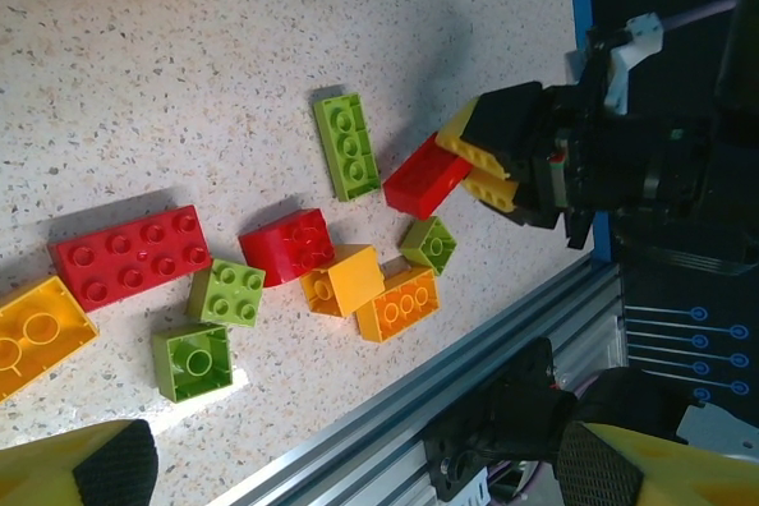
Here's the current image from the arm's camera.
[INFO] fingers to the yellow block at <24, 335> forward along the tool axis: 91 mm
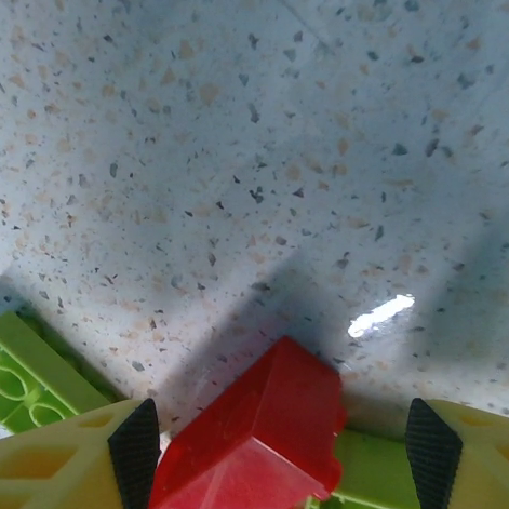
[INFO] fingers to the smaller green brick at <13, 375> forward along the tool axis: 29 mm
